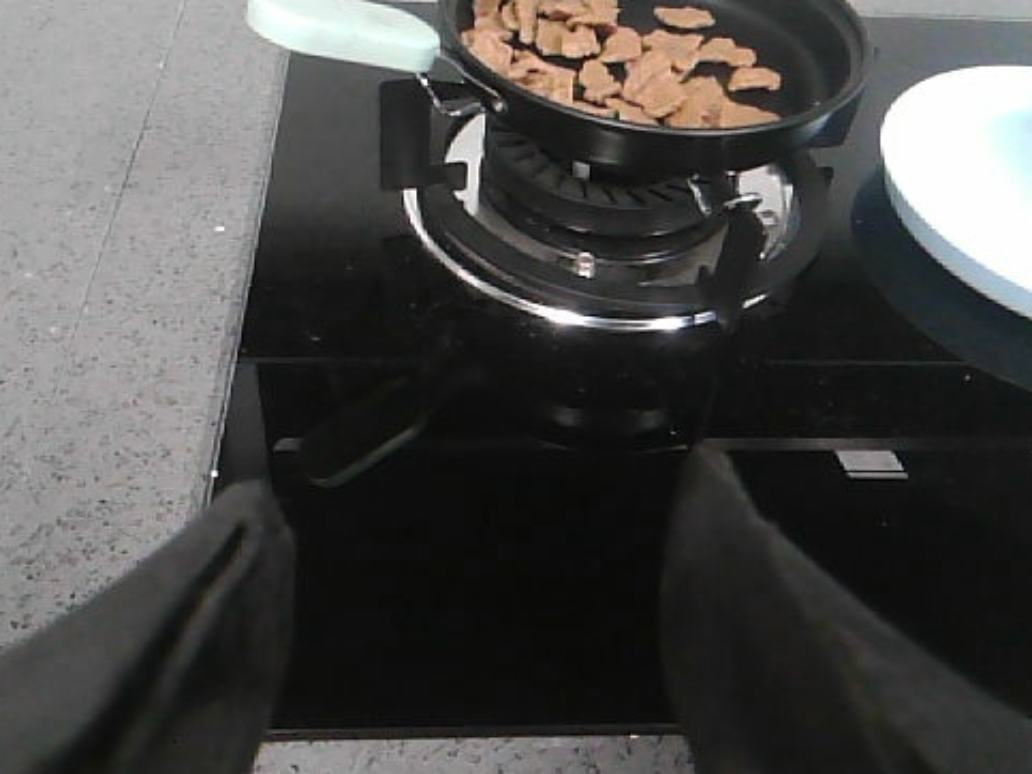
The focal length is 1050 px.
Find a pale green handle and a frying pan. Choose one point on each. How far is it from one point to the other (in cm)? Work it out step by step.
Pale green handle: at (306, 20), depth ≈ 31.9 cm
Frying pan: at (765, 3), depth ≈ 44.5 cm
Offset across the image ≈ 17.7 cm
Depth offset = 44.5 - 31.9 = 12.6 cm
Total distance = √(offset across the image² + depth offset²) = √(17.7² + 12.6²) = 21.7 cm
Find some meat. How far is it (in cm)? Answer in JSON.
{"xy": [684, 18], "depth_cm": 44.7}
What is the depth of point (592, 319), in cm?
39.5
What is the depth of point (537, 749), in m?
0.286
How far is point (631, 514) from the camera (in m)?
0.339
